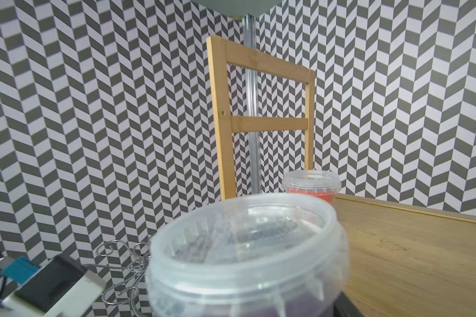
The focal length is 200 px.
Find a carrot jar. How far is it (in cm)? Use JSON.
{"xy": [319, 183], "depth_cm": 21.9}
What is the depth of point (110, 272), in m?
0.519
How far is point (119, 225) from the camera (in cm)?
51.7
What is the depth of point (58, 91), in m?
0.404
